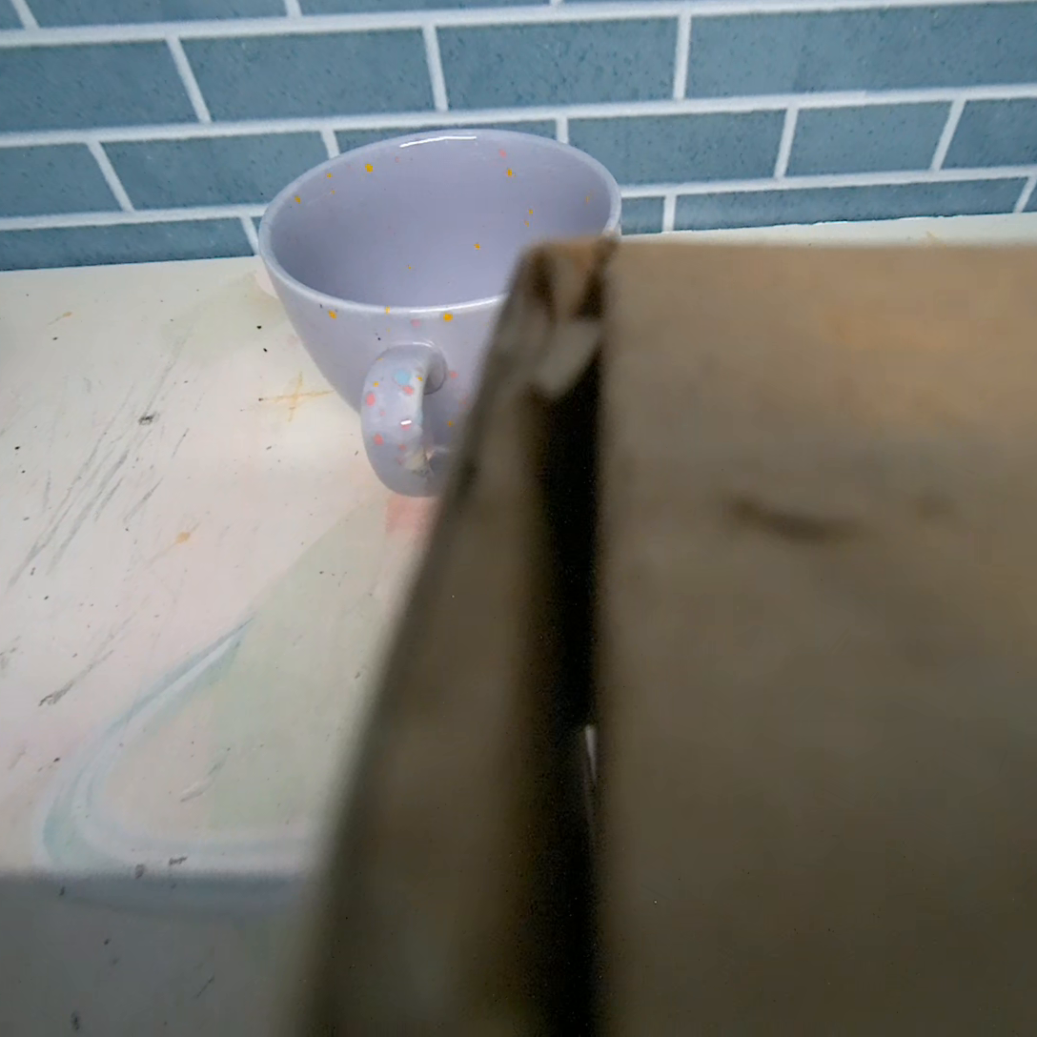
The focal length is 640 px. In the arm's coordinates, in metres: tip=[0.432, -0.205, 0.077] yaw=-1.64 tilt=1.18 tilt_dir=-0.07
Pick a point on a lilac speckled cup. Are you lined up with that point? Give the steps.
Lilac speckled cup: pixel (397, 236)
Spot straight below the gripper: (577, 971)
Gap right in the image ~ -0.073 m
Gap up in the image ~ 0.229 m
Image right, in the arm's axes = (cos(yaw), sin(yaw)) = (cos(-1.64), sin(-1.64)) = (-0.069, -0.998)
Image up, in the arm's axes = (-sin(yaw), cos(yaw)) = (0.998, -0.069)
Move = gap right * image right + gap up * image up = -0.073 * (-0.069, -0.998) + 0.229 * (0.998, -0.069) = (0.234, 0.057) m
Target = tip + move = (0.432, -0.205) + (0.234, 0.057) = (0.666, -0.148) m
Distance to move = sqrt(0.234**2 + 0.057**2) = 0.241 m
Lined up (within 0.02 m)? 0.241 >= 0.02, so no
